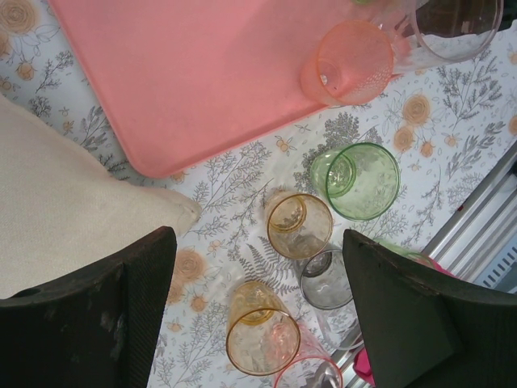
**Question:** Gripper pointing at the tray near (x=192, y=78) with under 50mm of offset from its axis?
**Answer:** Nope

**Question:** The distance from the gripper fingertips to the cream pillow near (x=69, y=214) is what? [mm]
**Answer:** 192mm

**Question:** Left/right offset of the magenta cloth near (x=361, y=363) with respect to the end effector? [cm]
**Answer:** Right: 14.9cm

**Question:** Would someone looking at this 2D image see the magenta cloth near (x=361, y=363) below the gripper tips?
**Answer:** Yep

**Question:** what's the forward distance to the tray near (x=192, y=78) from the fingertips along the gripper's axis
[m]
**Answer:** 0.259m

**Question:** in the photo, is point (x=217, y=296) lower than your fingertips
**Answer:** Yep

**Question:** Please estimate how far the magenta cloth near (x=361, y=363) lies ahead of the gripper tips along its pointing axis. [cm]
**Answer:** 2.4cm

